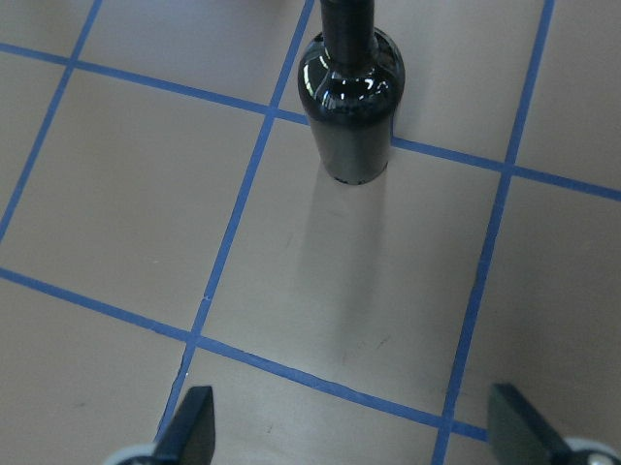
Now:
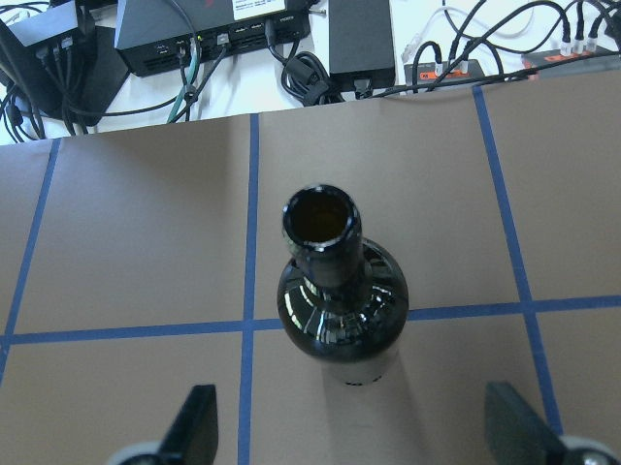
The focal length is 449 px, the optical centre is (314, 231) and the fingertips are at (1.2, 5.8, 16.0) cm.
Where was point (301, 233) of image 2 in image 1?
out of view
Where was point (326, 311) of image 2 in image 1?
[334, 72]
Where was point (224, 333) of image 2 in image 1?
[252, 112]
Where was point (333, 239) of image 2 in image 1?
out of view
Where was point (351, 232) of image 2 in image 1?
out of view
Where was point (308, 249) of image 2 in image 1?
out of view
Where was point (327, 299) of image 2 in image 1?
[337, 60]
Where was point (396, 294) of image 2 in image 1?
[391, 90]
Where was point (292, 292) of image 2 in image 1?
[311, 62]
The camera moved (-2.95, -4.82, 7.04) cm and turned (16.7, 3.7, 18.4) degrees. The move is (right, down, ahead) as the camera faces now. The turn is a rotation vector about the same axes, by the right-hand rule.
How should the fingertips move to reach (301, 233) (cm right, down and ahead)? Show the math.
Same point in image 1: out of view, so can't triangulate
Depth by eye ~ 16.2 cm
Right of the camera = (x - centre x) * depth / focal length = (301 - 314) * 16.2 / 449 = -0.5 cm
Down from the camera = (y - centre y) * depth / focal length = (233 - 231) * 16.2 / 449 = 0.1 cm
From the fingertips = (right, down, depth) - fingertips = (-0.5, 0.1, 16.2) - (1.2, 5.8, 16.0) = (-1.7, -5.7, 0.2) cm
Is that point where the fingertips would close? no
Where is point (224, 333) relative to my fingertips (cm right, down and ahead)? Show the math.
Same point in image 1: (252, 112)
Lens distortion: small
Without the rotation = (252, 112) rotated by (-16.7, -3.7, -18.4) degrees = (211, 272)
Parallax in y = 272 - 333 = -61 px
Pixels from centre = 272 - 231 = 41 px
Depth = (focal length * move down - pixels from centre * move ahead) / parallax = (449 * (-4.82) - 41 * 7.04) / (-61) = (-2164.18 - 288.64) / (-61) = -2452.82 / (-61) = 40.2 cm
Right of the camera = (x - centre x) * depth / focal length = (224 - 314) * 40.2 / 449 = -8.1 cm
Down from the camera = (y - centre y) * depth / focal length = (333 - 231) * 40.2 / 449 = 9.1 cm
From the fingertips = (right, down, depth) - fingertips = (-8.1, 9.1, 40.2) - (1.2, 5.8, 16.0) = (-9.3, 3.3, 24.2) cm
Is that point where the fingertips would close? no
